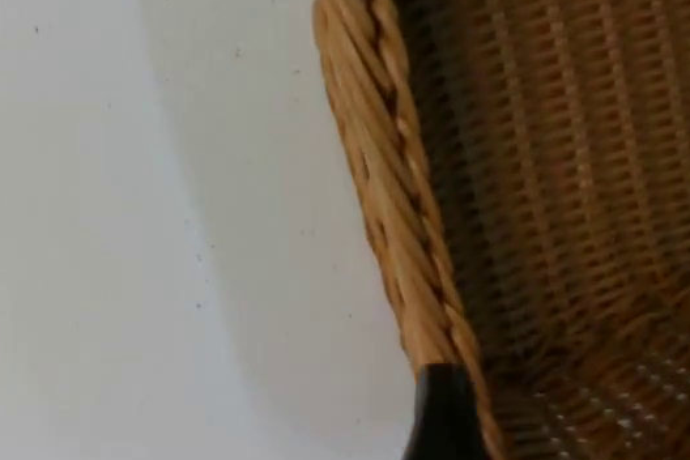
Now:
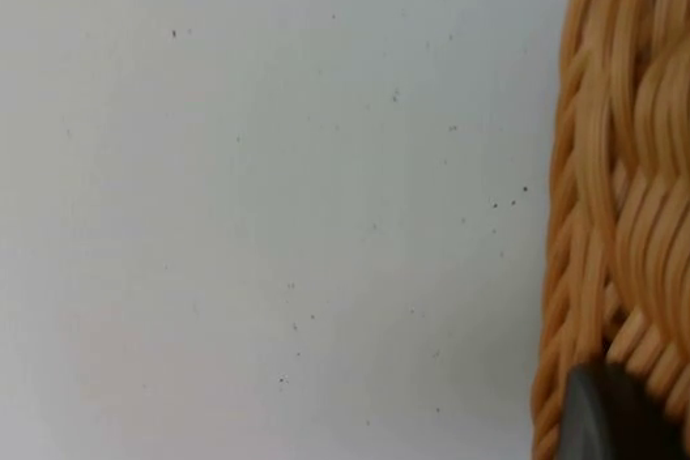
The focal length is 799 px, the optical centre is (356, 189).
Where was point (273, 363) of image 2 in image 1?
[199, 296]
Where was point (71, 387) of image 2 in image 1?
[29, 335]
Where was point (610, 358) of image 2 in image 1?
moved
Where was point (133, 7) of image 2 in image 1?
[19, 23]
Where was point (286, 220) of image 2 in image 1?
[183, 174]
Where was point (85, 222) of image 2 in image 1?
[14, 198]
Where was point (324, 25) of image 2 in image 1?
[179, 12]
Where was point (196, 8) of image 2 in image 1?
[70, 16]
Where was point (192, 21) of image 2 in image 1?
[69, 26]
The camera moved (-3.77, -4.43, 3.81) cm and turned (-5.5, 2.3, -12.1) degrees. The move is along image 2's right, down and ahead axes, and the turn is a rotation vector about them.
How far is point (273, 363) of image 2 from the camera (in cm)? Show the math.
In image 1: (199, 296)
Lens distortion: small
With the camera's turn undone = (199, 296) rotated by (5.5, -2.3, 12.1) degrees = (156, 181)
Parallax in y = 181 - 363 = -182 px
Pixels from centre = 181 - 189 = -8 px
Depth = (focal length * move down - pixels from centre * move ahead) / parallax = (799 * (-4.43) - (-8) * 3.81) / (-182) = (-3539.57 - (-30.48)) / (-182) = -3509.09 / (-182) = 19.3 cm
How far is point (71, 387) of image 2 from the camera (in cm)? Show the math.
In image 1: (29, 335)
Lens distortion: small
With the camera's turn undone = (29, 335) rotated by (5.5, -2.3, 12.1) degrees = (-21, 184)
Parallax in y = 184 - 387 = -203 px
Pixels from centre = 184 - 189 = -5 px
Depth = (focal length * move down - pixels from centre * move ahead) / parallax = (799 * (-4.43) - (-5) * 3.81) / (-203) = (-3539.57 - (-19.05)) / (-203) = -3520.52 / (-203) = 17.3 cm
